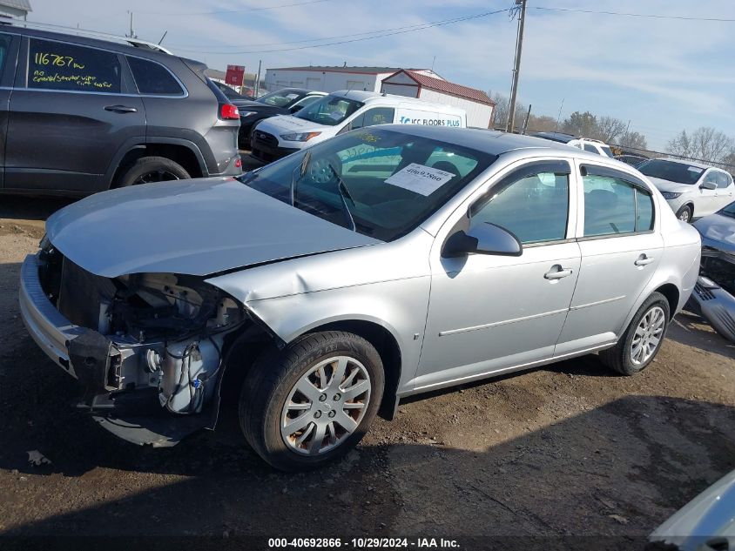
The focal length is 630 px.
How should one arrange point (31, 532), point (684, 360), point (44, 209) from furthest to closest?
point (44, 209) > point (684, 360) > point (31, 532)

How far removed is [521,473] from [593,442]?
0.78 m

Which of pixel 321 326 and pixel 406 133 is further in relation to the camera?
pixel 406 133

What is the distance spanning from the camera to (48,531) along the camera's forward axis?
2630 millimetres

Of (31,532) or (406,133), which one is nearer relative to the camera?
(31,532)

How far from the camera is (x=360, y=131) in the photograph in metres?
4.75

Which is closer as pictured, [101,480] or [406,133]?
[101,480]

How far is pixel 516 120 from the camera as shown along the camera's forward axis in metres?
63.4

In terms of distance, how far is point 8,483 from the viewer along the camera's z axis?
2.87 metres

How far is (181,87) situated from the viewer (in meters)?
6.69

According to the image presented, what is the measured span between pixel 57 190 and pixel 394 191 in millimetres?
4115

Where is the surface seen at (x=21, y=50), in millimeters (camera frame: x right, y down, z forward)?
(-3273, -2125, 5983)

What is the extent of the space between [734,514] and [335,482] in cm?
181

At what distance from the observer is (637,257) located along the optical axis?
4.62m

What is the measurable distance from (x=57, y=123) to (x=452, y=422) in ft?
15.5

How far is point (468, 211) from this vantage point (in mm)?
3593

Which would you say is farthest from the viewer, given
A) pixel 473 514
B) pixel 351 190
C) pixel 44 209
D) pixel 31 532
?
pixel 44 209

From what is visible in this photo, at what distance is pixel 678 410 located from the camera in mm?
4858

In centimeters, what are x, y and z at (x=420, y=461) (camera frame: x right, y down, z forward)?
(30, 105, 355)

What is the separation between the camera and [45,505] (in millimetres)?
2776

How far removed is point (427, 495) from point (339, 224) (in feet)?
4.97

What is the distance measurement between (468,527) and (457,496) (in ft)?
0.76

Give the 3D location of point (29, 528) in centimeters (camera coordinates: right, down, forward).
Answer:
(-141, 105, 263)
